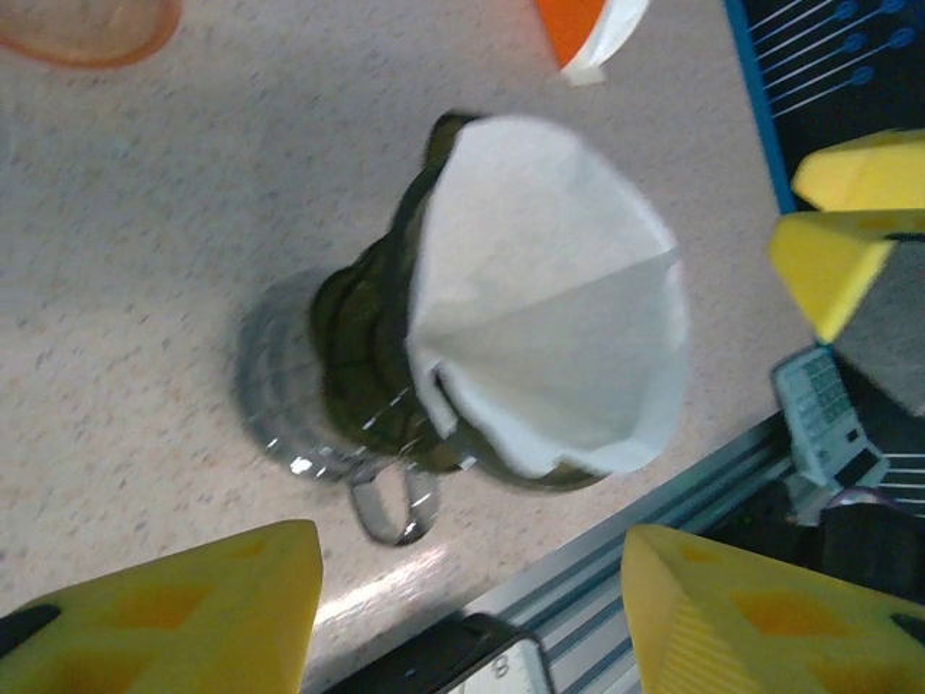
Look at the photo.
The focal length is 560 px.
<question>Always grabbing the rightmost remaining item in view, which of the filter at pixel <542, 333> or the dripper at pixel <369, 369> gets picked second?
a. the dripper b. the filter</question>
<answer>a</answer>
<question>If the dripper at pixel <369, 369> and the filter at pixel <542, 333> swapped places, which way would the dripper at pixel <369, 369> have to move across the image, left or right?
a. left b. right</question>
<answer>b</answer>
